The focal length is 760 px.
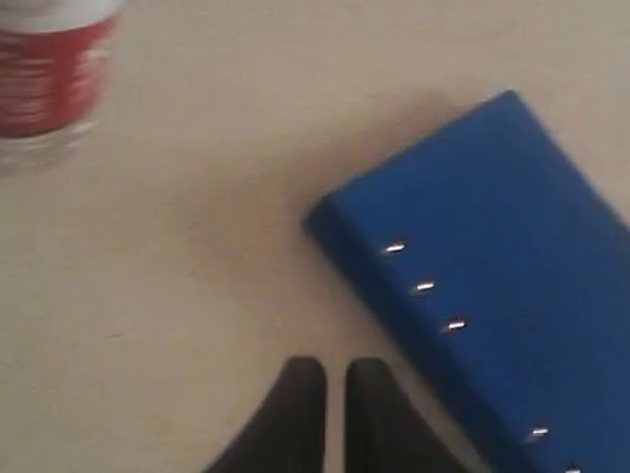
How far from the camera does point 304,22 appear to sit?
0.387 metres

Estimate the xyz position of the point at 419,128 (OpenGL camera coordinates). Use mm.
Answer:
(54, 55, -386)

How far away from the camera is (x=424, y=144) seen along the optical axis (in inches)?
13.09

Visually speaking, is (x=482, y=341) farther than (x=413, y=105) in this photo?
No

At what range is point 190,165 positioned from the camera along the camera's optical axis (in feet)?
1.056

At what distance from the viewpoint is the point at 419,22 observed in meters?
0.424

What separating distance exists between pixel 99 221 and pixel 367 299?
110 millimetres

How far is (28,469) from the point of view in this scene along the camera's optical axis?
0.812ft

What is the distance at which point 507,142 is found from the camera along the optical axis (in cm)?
35.6

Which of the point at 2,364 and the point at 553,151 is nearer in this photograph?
the point at 2,364

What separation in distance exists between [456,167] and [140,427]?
171mm

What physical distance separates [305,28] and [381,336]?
0.166 metres

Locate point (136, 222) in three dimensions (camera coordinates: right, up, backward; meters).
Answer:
(-0.069, 0.005, -0.301)

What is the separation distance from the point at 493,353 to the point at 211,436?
4.41 inches

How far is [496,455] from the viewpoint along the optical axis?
0.951ft

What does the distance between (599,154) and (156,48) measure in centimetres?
25.2

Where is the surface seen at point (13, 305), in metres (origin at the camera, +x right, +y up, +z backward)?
(-0.104, -0.024, -0.269)

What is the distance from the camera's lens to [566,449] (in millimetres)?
286

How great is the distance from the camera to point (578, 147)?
16.79 inches

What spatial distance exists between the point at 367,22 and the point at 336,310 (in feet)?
0.565

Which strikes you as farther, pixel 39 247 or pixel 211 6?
pixel 211 6
